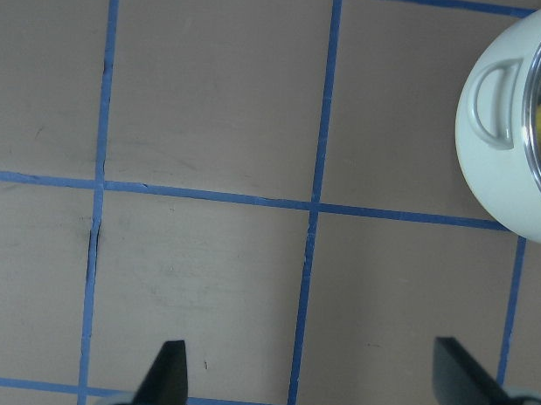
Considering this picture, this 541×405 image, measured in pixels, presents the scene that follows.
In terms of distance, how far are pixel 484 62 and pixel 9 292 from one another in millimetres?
555

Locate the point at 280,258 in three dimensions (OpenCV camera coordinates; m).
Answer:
(0.012, 0.064, 0.455)

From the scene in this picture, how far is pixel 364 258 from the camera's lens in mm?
456

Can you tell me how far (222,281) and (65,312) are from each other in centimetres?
18.0

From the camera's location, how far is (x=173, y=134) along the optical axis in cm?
44.4

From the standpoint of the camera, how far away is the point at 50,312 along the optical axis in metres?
0.459

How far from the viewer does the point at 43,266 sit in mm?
455

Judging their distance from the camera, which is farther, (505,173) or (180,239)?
(180,239)

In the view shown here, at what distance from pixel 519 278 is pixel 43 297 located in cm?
54.1

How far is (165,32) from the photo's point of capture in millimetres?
437

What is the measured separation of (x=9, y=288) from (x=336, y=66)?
1.443ft

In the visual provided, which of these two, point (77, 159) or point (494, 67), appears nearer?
point (494, 67)

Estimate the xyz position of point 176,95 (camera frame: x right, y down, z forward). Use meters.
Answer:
(-0.102, -0.117, 0.441)

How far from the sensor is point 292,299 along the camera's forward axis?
45.9 centimetres

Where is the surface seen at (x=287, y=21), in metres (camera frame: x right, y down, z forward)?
(0.018, -0.196, 0.436)

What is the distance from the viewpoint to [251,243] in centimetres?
45.4

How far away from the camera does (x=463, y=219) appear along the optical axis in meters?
0.453

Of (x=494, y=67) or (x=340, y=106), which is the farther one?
(x=340, y=106)

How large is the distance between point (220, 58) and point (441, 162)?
0.885 feet

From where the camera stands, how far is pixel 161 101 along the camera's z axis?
0.442 metres

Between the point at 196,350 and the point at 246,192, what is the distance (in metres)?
0.190
